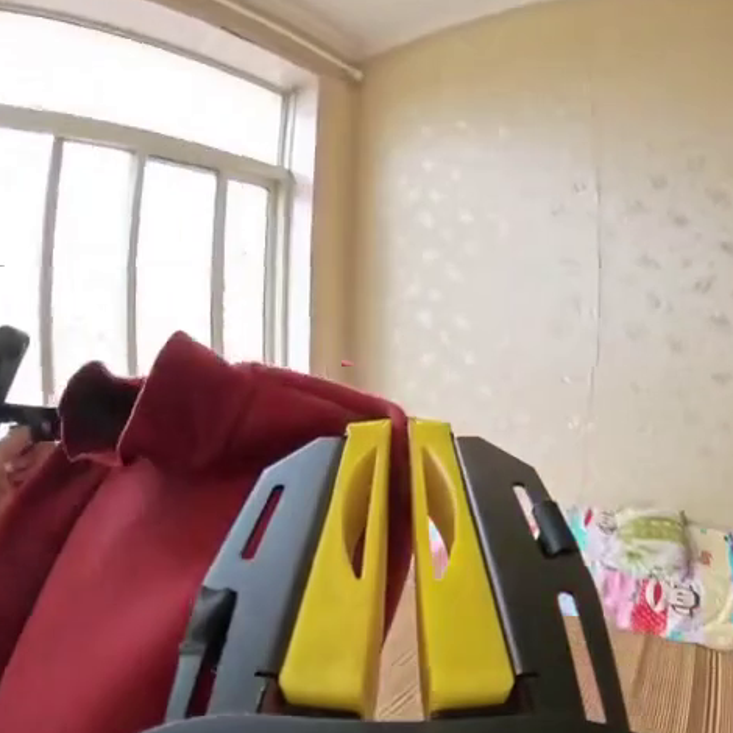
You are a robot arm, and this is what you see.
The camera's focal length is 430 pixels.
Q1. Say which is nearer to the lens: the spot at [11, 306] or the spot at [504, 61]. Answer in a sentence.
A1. The closer one is the spot at [11, 306].

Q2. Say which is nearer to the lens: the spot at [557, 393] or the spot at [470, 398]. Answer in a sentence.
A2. The closer one is the spot at [557, 393].

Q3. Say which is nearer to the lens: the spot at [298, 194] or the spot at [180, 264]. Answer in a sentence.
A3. The closer one is the spot at [180, 264].

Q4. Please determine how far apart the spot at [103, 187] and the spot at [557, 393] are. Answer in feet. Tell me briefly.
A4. Best guess: 8 ft.

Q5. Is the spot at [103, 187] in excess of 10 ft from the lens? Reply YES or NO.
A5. NO.

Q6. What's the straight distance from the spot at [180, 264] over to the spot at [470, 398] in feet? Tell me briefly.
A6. About 6 ft.

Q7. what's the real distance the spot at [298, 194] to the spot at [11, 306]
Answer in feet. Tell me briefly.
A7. 6 ft

